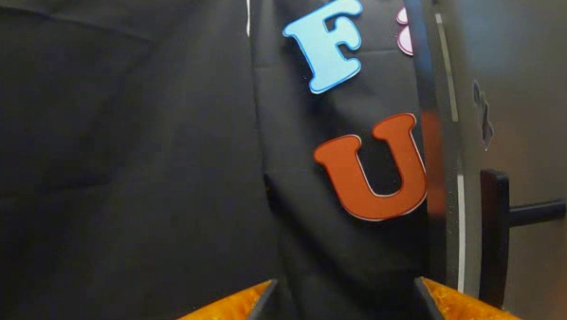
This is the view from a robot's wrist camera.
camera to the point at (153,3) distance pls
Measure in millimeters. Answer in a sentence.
The range from the camera to the point at (153,3) is 601 millimeters.
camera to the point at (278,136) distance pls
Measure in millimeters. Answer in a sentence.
The range from the camera to the point at (278,136) is 944 millimeters.
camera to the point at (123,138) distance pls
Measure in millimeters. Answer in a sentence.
The range from the camera to the point at (123,138) is 595 millimeters.
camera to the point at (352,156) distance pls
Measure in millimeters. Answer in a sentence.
The range from the camera to the point at (352,156) is 889 millimeters.
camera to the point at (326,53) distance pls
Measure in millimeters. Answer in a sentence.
The range from the camera to the point at (326,53) is 884 millimeters.
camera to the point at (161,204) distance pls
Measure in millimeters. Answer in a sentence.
The range from the camera to the point at (161,204) is 658 millimeters.
